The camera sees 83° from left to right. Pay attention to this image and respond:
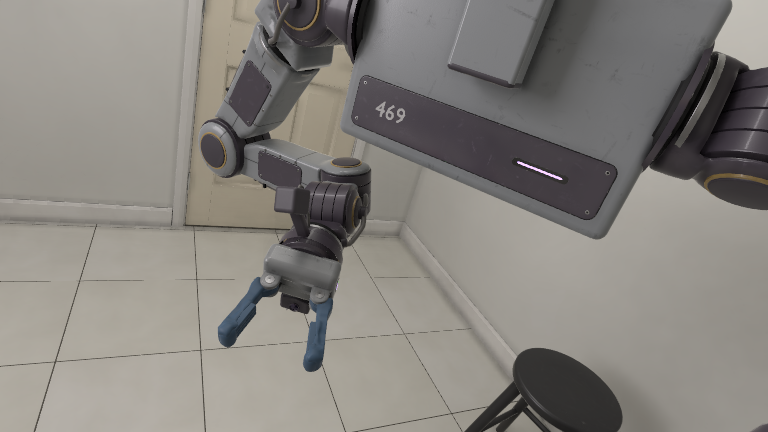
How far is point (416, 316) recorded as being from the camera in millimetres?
2013

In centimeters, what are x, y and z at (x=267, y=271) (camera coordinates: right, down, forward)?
(-11.3, 5.4, 42.0)

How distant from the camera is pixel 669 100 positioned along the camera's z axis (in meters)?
0.338

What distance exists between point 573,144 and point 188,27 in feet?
5.939

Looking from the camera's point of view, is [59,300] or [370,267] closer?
[59,300]

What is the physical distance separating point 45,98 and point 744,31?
2351mm

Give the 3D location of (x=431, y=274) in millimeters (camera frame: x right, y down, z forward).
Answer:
(261, 321, 2368)

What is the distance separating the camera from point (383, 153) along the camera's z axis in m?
2.393

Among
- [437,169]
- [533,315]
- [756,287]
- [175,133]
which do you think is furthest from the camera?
[175,133]

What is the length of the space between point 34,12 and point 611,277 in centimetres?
223.3

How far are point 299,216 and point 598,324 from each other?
1.395 m

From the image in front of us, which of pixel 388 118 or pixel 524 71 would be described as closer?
pixel 524 71

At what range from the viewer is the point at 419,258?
2.487 meters

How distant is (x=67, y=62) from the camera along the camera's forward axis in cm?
166.2

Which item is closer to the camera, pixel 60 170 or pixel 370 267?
pixel 60 170

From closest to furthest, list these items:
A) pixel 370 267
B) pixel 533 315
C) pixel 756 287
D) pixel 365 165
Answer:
1. pixel 365 165
2. pixel 756 287
3. pixel 533 315
4. pixel 370 267

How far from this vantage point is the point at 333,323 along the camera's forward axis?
1813 millimetres

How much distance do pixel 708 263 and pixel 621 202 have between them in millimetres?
1078

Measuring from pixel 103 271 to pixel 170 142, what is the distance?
617mm

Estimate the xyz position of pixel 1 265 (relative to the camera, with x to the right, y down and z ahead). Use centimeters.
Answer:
(-142.1, 18.4, 160.1)

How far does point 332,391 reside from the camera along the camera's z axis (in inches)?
58.95

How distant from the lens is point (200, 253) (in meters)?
1.995

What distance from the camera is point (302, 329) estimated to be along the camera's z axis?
173.1cm
